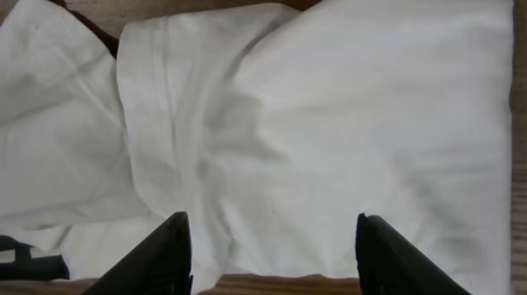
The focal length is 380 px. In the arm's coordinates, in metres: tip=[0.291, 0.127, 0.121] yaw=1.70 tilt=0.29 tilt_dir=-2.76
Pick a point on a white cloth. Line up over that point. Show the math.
White cloth: at (316, 116)
Where the gripper would land: (298, 131)
Error right in the image ~ 0.009 m
Error up in the image ~ 0.008 m
Image right, in the arm's axes = (cos(yaw), sin(yaw)) = (cos(1.70), sin(1.70)) = (-0.129, 0.992)
Image up, in the arm's axes = (-sin(yaw), cos(yaw)) = (-0.992, -0.129)
Move = error right * image right + error up * image up = 0.009 * (-0.129, 0.992) + 0.008 * (-0.992, -0.129) = (-0.009, 0.008) m
Target = tip + move = (0.291, 0.127) + (-0.009, 0.008) = (0.282, 0.135) m
Distance to move = sqrt((-0.009)**2 + 0.008**2) = 0.012 m
Already lined up (within 0.02 m)? 0.012 < 0.02, so yes
